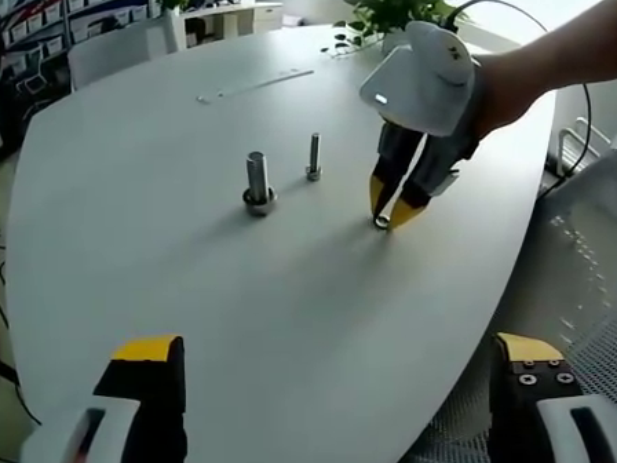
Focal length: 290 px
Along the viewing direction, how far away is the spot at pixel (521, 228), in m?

0.311 m

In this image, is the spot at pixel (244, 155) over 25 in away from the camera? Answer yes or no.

No

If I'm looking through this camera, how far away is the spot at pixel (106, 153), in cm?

40.0 cm

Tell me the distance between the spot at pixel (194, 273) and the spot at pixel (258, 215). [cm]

9.5 cm

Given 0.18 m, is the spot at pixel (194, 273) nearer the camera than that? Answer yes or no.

No

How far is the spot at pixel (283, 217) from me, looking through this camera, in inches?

12.3 in

